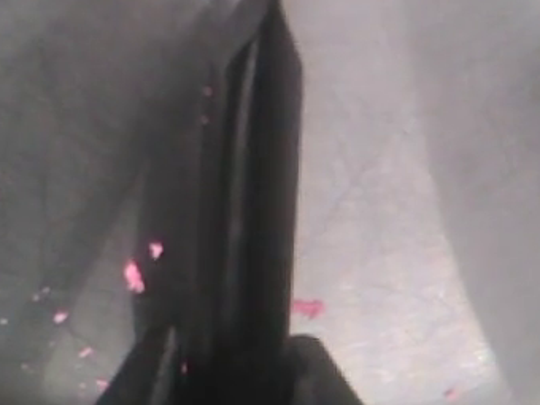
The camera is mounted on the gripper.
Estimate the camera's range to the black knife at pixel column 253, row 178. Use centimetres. About 10.9 centimetres.
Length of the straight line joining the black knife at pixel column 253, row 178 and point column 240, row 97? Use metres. About 0.011 metres.
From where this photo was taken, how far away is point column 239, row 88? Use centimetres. About 10.8 centimetres.
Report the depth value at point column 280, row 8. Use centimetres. About 10.7 centimetres.
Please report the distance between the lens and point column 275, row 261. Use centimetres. About 11.2 centimetres.
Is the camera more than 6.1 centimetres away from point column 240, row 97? Yes.
